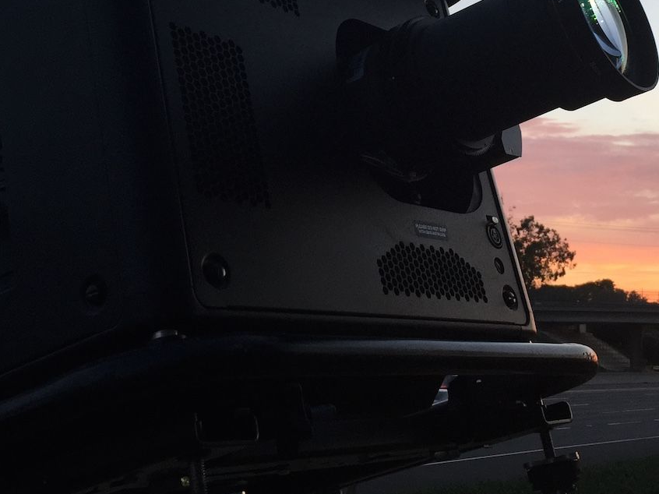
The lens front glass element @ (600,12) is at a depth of 51.2 in.
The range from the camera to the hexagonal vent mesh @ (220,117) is 46.2 in.
